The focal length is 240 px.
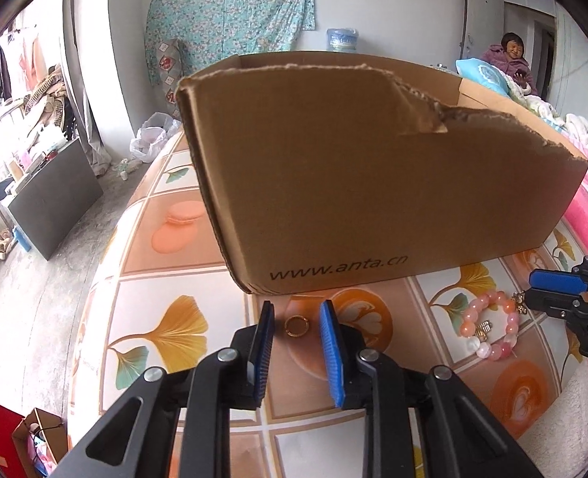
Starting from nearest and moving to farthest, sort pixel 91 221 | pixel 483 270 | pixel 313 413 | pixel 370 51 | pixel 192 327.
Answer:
pixel 313 413 → pixel 192 327 → pixel 483 270 → pixel 91 221 → pixel 370 51

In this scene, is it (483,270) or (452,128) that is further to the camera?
(483,270)

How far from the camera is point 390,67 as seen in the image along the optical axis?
0.729 feet

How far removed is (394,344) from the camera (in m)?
0.113

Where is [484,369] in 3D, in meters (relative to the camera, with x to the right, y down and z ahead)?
(0.112, 0.074, 0.093)

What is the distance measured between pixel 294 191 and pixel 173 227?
134 mm

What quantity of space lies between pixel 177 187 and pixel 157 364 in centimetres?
16.8

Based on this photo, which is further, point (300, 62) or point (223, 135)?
point (300, 62)

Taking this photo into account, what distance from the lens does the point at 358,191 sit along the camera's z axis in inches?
3.43

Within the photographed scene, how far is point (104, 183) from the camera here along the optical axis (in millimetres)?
1191

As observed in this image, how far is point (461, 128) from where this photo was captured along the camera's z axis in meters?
0.067

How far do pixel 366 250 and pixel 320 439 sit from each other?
9.4cm

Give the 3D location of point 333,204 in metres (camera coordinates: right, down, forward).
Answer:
(0.015, -0.013, 0.091)

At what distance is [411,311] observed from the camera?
12.6 centimetres

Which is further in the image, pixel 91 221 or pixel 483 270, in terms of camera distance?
pixel 91 221

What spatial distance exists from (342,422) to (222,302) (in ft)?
0.305

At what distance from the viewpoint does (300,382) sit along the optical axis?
10.2cm

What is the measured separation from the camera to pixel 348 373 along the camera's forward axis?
0.071 meters

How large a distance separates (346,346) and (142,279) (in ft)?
0.454

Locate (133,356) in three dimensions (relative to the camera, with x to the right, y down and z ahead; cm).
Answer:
(-9.2, 6.6, 10.5)

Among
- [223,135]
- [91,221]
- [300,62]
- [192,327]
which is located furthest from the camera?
[91,221]

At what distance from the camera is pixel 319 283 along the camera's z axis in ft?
0.432

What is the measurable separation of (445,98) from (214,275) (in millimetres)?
351
